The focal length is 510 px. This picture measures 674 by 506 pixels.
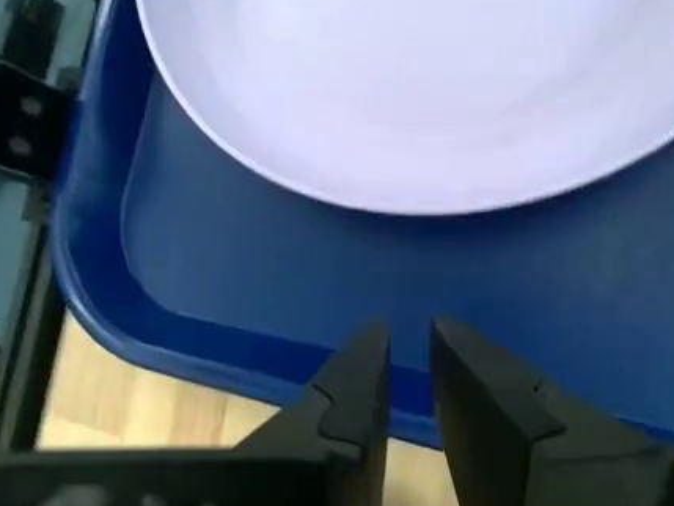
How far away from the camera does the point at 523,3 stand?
0.194 meters

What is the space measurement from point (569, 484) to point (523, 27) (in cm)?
18.8

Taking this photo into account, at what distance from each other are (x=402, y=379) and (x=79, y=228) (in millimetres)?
156

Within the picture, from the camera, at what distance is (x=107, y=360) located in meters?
0.242

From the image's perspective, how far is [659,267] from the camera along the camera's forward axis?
6.80 inches

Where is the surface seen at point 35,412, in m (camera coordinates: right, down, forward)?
(-0.144, 0.077, 0.252)

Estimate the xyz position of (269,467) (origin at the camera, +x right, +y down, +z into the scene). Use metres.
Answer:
(-0.004, 0.014, 0.034)

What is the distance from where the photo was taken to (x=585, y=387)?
17.5cm

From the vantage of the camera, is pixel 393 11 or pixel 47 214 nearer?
pixel 393 11

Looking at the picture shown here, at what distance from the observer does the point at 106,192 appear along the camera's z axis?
0.241 metres

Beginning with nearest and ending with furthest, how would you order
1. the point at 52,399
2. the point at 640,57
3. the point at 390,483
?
1. the point at 640,57
2. the point at 390,483
3. the point at 52,399

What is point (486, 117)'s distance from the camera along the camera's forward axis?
0.191 m

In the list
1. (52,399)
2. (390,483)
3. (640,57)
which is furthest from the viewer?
(52,399)

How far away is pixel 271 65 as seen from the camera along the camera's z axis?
0.720 feet

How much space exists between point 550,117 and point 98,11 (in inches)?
8.25

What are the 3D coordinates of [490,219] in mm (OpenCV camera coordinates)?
(59, -13, 193)

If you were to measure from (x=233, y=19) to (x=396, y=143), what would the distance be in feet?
0.309

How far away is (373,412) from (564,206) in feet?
0.486

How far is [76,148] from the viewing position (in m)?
0.233

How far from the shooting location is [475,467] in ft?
0.249

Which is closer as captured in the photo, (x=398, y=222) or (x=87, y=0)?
(x=398, y=222)

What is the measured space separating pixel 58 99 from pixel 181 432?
0.523 feet
